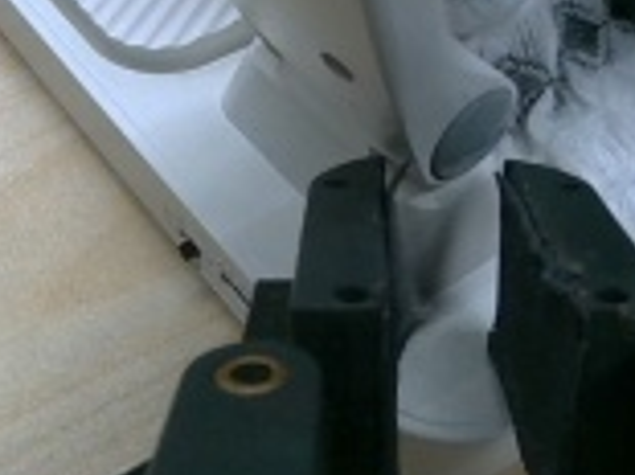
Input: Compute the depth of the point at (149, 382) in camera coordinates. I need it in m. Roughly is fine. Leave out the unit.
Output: 0.13
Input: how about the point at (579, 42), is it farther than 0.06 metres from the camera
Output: Yes
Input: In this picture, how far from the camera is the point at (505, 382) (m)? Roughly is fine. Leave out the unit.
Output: 0.09
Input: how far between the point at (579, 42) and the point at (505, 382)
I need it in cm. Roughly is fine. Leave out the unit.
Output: 6
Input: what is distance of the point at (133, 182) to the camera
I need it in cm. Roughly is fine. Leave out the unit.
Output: 14
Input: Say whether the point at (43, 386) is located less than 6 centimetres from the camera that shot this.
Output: No
